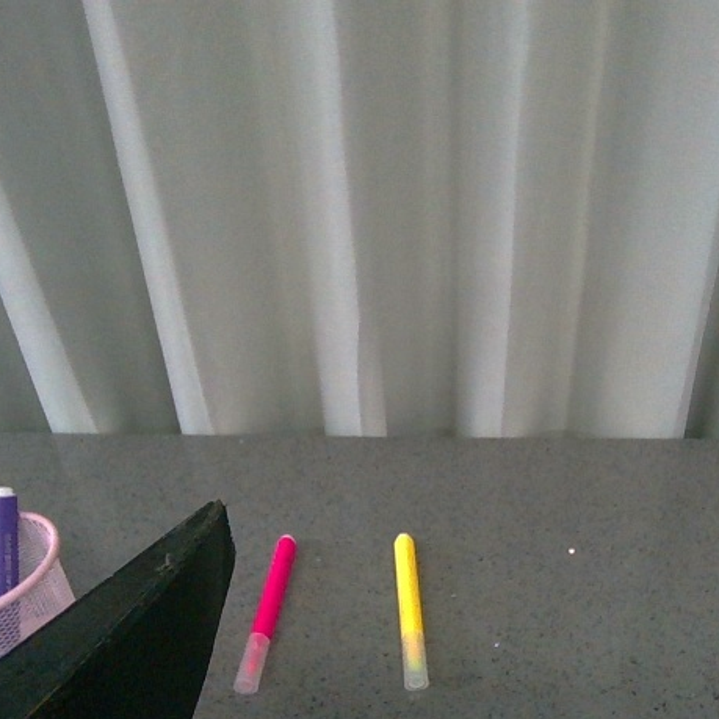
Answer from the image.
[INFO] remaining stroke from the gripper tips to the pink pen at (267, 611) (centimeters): 22.6
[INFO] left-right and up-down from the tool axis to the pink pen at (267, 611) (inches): 4.8 left, 11.5 down
